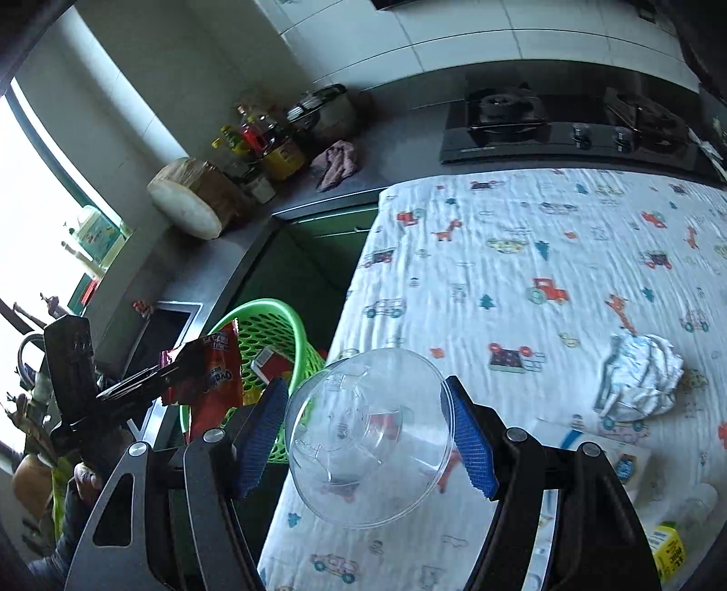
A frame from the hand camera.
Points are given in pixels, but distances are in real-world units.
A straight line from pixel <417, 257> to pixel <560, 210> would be 21.1 cm long.
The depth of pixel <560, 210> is 28.2 cm.
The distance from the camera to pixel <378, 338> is 30.5 cm.
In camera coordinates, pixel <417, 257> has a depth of 34.6 cm.
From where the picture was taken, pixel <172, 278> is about 81.8 cm away.
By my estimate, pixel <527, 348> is 22.3 cm from the camera.
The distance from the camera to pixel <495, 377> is 22.5 cm.
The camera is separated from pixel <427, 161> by 50.7 cm.
